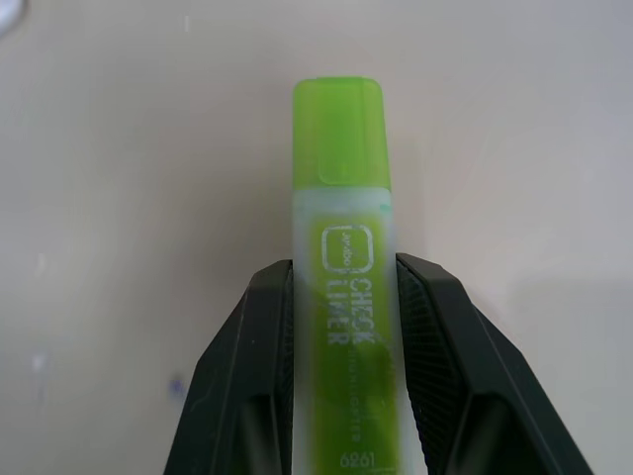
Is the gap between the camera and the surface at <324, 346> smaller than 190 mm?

yes

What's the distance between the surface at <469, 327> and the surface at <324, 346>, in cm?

2.8 cm

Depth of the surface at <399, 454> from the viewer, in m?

0.075 m

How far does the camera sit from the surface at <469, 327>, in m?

0.064 m

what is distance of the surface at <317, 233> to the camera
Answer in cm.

8.6 cm

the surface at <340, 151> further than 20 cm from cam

no

